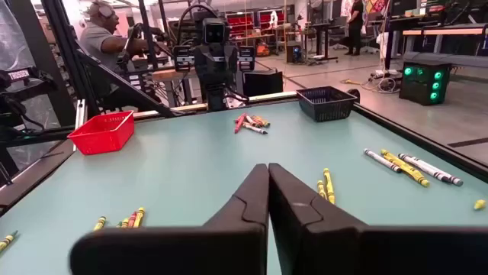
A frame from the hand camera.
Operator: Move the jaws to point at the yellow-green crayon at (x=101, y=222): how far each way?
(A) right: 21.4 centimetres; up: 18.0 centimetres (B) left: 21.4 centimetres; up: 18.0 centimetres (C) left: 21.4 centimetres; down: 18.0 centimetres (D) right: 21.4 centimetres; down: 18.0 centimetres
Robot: C
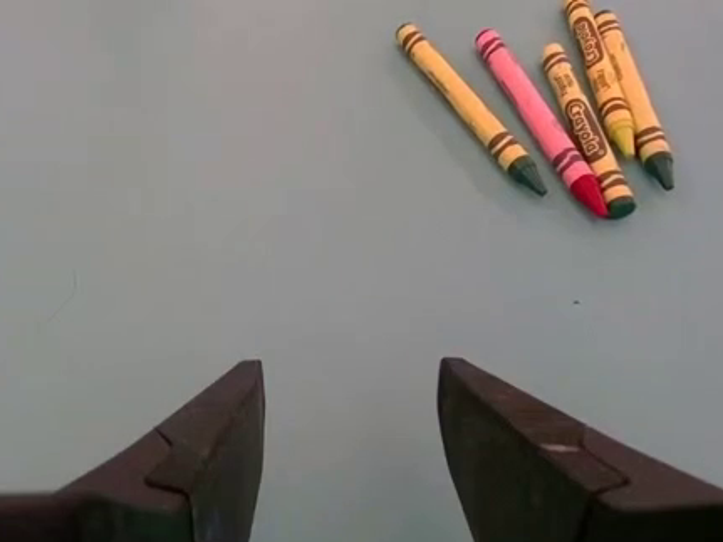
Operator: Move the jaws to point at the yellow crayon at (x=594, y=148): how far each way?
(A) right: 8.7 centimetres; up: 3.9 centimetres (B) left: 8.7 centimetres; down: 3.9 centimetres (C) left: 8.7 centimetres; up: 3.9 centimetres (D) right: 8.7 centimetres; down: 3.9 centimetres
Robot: A
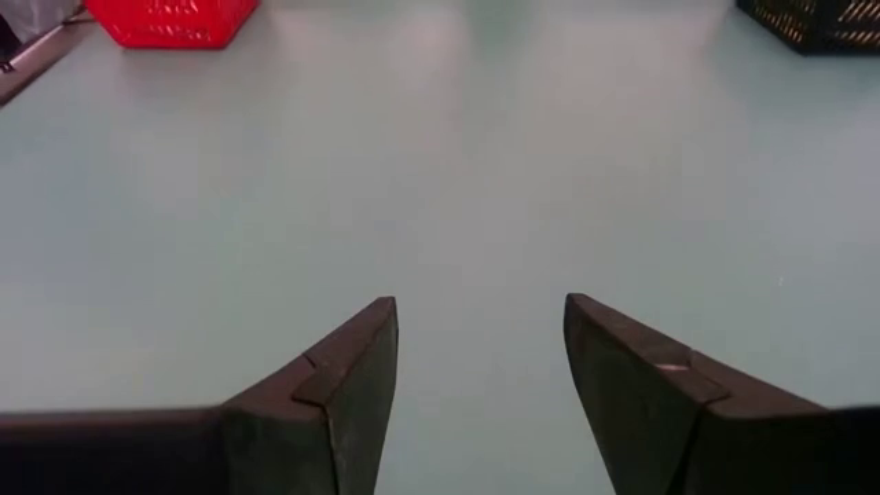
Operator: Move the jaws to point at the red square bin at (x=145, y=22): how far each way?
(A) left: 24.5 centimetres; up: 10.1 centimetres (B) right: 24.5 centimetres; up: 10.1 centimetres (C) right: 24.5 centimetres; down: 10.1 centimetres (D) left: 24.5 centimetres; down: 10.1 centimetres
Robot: A
